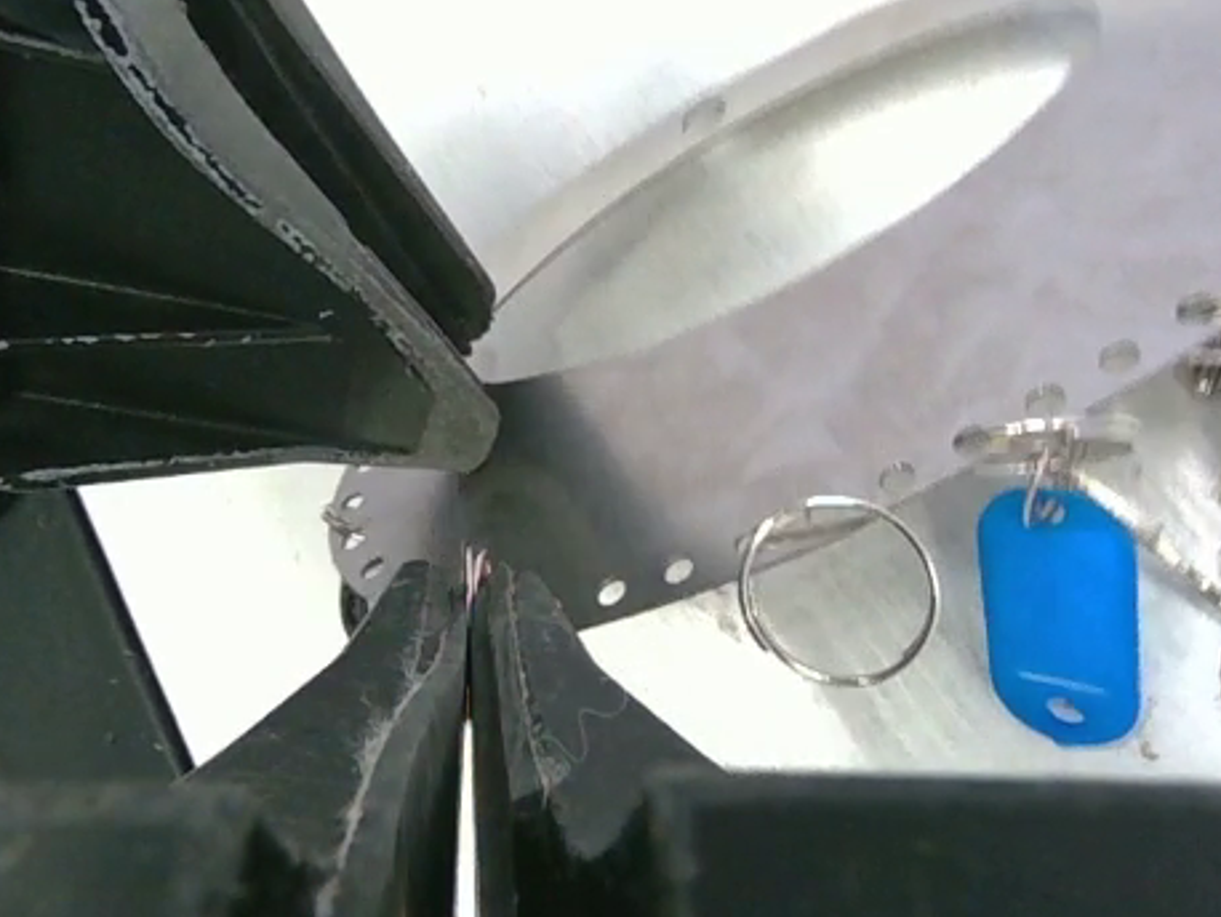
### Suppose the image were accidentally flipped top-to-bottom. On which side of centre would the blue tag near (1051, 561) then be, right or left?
right

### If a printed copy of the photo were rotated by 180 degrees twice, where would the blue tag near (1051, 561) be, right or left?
right

